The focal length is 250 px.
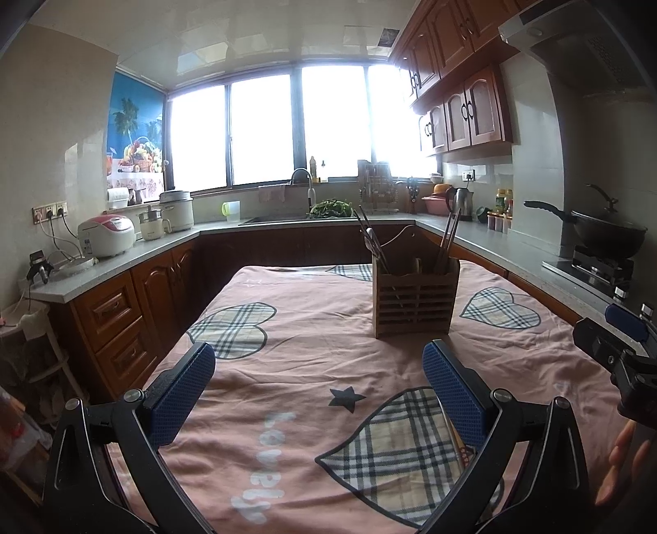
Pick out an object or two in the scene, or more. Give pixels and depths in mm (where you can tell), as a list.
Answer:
- sink (304, 214)
- stove (582, 275)
- wooden slatted utensil holder (415, 298): 399 mm

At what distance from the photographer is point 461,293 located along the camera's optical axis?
56.0 centimetres

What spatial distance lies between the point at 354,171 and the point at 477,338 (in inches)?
79.90

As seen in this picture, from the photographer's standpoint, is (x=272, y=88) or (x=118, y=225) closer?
(x=118, y=225)

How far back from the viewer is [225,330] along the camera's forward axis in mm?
460

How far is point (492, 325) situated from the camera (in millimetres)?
404

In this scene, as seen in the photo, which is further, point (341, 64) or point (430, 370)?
point (341, 64)

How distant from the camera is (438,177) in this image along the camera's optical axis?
1.981 m

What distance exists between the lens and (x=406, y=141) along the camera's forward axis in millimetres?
2037

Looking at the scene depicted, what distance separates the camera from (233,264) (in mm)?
1635

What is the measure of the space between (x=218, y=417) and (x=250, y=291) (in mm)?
413

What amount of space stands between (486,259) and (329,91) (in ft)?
6.797

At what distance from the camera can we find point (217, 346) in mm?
404

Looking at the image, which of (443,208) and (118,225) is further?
(443,208)

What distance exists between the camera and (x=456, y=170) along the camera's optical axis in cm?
179.6

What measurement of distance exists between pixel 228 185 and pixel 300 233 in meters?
1.112

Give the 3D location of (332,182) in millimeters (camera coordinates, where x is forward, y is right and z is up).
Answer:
(1989, 136, 714)

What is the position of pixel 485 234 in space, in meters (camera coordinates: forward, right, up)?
(1.025, 0.820, 0.171)
